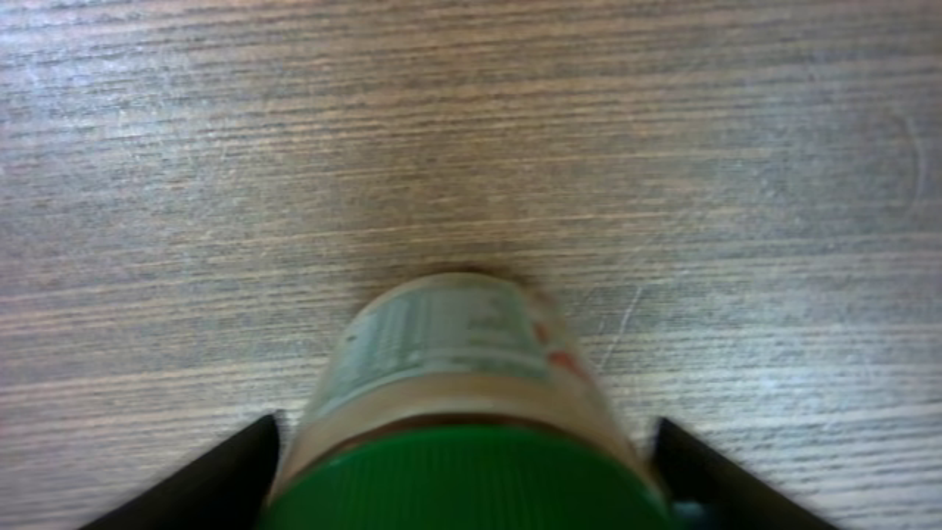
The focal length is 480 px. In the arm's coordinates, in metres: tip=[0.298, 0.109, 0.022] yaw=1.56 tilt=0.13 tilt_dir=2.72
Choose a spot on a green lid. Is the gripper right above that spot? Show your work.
Green lid: pixel (492, 477)
Spot straight below the gripper: (459, 354)
Gap right in the picture ≈ 0.002 m
Gap up in the picture ≈ 0.019 m, ignoring height (the point only appears below the landing spot because of the viewpoint)
Picture right, in the arm's axes = (cos(yaw), sin(yaw)) = (cos(1.56), sin(1.56)) = (0.011, 1.000)
Picture up, in the arm's axes = (-sin(yaw), cos(yaw)) = (-1.000, 0.011)
Move = gap right × picture right + gap up × picture up = 0.002 × (0.011, 1.000) + 0.019 × (-1.000, 0.011) = (-0.019, 0.002) m
Target = tip + move = (0.298, 0.109) + (-0.019, 0.002) = (0.279, 0.111) m
Distance to move = √((-0.019)² + 0.002²) = 0.019 m
Lined up (within 0.02 m)? 0.019 < 0.02, so yes
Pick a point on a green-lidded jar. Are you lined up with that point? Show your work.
Green-lidded jar: pixel (462, 435)
Spot straight below the gripper: (459, 354)
Gap right in the picture ≈ -0.001 m
Gap up in the picture ≈ 0.022 m, ignoring height (the point only appears below the landing spot because of the viewpoint)
Picture right, in the arm's axes = (cos(yaw), sin(yaw)) = (cos(1.56), sin(1.56)) = (0.011, 1.000)
Picture up, in the arm's axes = (-sin(yaw), cos(yaw)) = (-1.000, 0.011)
Move = gap right × picture right + gap up × picture up = -0.001 × (0.011, 1.000) + 0.022 × (-1.000, 0.011) = (-0.022, -0.001) m
Target = tip + move = (0.298, 0.109) + (-0.022, -0.001) = (0.276, 0.108) m
Distance to move = √((-0.022)² + (-0.001)²) = 0.022 m
Lined up (within 0.02 m)? 0.022 ≥ 0.02, so no
